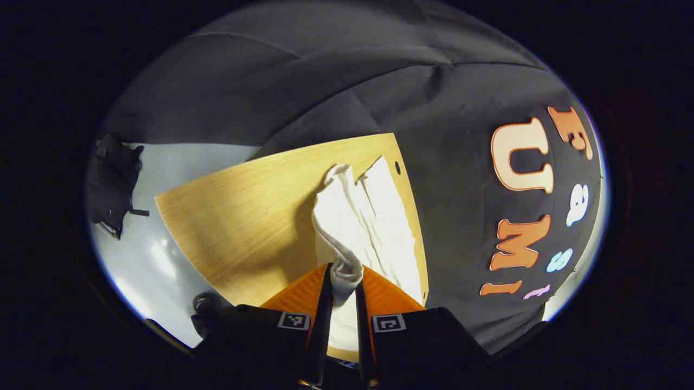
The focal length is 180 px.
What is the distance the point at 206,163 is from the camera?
654 mm

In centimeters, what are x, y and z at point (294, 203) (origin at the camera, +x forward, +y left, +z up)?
(20.1, 6.2, -0.7)

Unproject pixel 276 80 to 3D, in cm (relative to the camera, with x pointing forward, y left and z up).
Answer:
(37.7, 21.0, 40.2)

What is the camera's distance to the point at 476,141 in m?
0.55

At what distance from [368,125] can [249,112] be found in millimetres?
500

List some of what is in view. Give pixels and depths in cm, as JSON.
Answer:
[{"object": "white trousers", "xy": [364, 222], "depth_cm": 30.8}]

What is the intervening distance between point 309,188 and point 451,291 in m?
1.27

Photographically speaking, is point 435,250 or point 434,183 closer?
point 434,183

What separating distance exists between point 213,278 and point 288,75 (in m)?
0.56

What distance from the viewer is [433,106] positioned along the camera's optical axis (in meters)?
0.56

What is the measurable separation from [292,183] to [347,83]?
1.635ft

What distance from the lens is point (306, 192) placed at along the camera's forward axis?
22.1cm

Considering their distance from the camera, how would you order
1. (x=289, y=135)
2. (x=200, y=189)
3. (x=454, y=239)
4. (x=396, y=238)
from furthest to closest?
(x=454, y=239), (x=289, y=135), (x=396, y=238), (x=200, y=189)

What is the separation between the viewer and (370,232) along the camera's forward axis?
1.046ft

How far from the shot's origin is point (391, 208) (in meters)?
0.46

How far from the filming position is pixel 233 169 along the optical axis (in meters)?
0.14

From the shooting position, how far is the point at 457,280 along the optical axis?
0.85 m

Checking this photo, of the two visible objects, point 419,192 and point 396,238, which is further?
point 419,192
